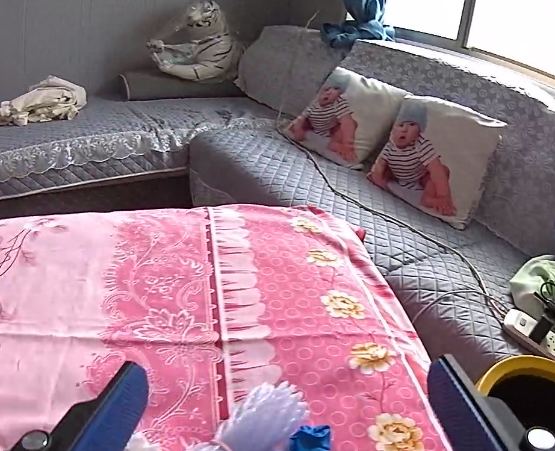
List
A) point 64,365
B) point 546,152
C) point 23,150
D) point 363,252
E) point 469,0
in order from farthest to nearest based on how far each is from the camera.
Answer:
point 469,0 → point 23,150 → point 546,152 → point 363,252 → point 64,365

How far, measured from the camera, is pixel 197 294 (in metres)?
0.404

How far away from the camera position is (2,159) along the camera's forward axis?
105.5cm

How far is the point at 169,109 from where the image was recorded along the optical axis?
1.705m

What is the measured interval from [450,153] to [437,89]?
1.221 feet

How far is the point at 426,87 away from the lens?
1275 mm

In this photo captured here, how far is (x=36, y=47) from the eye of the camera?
161.6 centimetres

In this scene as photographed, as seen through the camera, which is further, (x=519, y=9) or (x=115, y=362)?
(x=519, y=9)

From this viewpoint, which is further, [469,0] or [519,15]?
[469,0]

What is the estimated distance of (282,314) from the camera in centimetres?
38.7

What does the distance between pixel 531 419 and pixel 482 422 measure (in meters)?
0.511

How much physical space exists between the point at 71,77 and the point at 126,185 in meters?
1.082

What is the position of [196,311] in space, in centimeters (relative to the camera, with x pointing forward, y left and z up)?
(38.2, 8.7, -9.0)

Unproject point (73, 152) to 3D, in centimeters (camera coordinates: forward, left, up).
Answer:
(119.6, 74.7, 28.2)

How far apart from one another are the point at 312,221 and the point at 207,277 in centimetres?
20.9

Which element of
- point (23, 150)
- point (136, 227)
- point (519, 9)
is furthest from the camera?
point (519, 9)

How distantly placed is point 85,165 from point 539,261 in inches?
57.90

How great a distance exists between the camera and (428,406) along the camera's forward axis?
0.986ft

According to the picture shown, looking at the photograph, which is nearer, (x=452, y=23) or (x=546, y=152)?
(x=546, y=152)

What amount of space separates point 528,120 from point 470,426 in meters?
1.266

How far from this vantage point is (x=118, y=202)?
1373 mm

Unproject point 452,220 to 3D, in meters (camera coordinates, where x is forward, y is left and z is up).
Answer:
(1.018, -0.519, 0.025)

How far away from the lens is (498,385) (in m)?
0.385
